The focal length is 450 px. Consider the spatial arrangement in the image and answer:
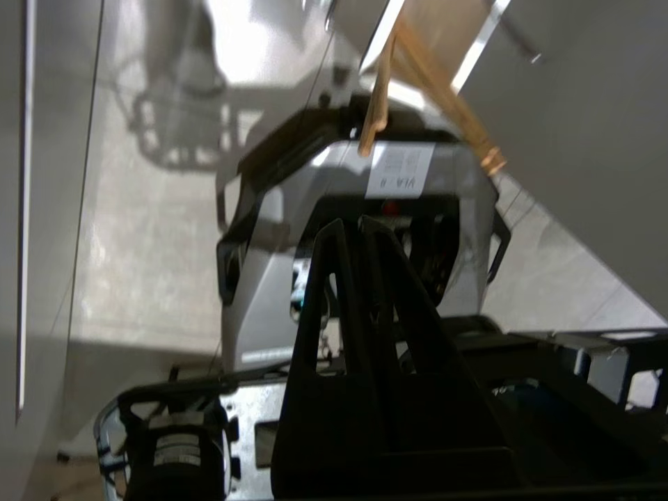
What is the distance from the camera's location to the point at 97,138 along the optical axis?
85.9cm

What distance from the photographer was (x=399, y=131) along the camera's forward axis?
2.439 ft

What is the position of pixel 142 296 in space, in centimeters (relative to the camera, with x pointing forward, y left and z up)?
(109.6, 47.1, -11.2)

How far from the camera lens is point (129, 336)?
116.7 cm

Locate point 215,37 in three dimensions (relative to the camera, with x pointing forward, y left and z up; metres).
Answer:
(0.795, 0.210, 0.374)

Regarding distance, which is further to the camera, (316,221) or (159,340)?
(159,340)

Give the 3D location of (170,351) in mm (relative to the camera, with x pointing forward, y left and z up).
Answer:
(1225, 448, -278)

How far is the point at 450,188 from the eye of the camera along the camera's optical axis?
78.5cm

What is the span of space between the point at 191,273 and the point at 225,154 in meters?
0.324

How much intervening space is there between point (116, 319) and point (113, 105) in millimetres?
550

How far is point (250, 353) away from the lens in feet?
2.975

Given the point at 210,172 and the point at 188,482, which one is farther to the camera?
the point at 210,172

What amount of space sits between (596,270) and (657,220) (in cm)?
126.9

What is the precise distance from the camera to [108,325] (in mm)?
1132

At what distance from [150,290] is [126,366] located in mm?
291

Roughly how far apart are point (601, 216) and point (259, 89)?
0.724m

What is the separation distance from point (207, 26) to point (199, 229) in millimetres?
419

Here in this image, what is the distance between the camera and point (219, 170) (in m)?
0.940

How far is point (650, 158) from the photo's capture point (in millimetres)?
237

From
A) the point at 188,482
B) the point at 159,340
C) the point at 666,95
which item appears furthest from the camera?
the point at 159,340

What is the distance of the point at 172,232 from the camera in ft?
3.294

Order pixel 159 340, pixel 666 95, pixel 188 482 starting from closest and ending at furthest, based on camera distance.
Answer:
pixel 666 95 → pixel 188 482 → pixel 159 340

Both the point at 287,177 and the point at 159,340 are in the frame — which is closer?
the point at 287,177
